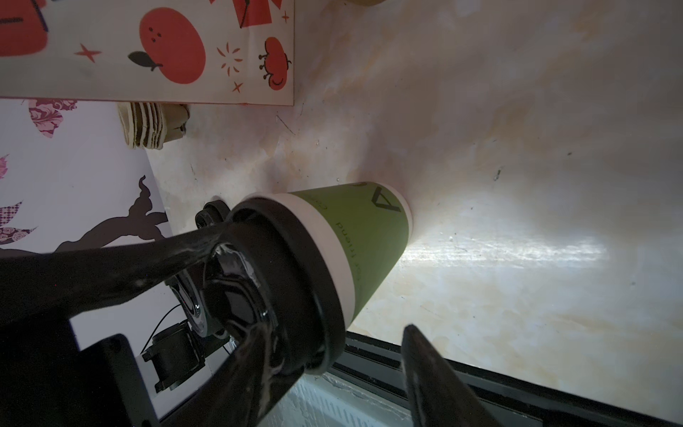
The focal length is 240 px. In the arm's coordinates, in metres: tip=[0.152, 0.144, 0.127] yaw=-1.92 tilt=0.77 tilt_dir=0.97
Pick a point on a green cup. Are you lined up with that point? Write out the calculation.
Green cup: at (356, 218)
Spot straight below the gripper: (336, 332)
Offset right in the picture ≈ -0.021 m (measured in the arm's xy plane; from this camera angle, the point appears right of the landing spot)
Offset up in the picture ≈ 0.029 m
Picture right, in the arm's axes = (cos(yaw), sin(yaw)) = (cos(-1.92), sin(-1.92)) = (-0.342, -0.940)
Picture up, in the arm's axes = (-sin(yaw), cos(yaw)) = (0.940, -0.342)
Move = offset right * picture right + offset up * picture up = -0.021 * (-0.342, -0.940) + 0.029 * (0.940, -0.342) = (0.034, 0.010) m
Target = tip + move = (0.152, 0.144) + (0.034, 0.010) = (0.186, 0.154) m
Distance to move = sqrt(0.034^2 + 0.010^2) = 0.035 m
Lined up (within 0.02 m)? 0.035 >= 0.02, so no
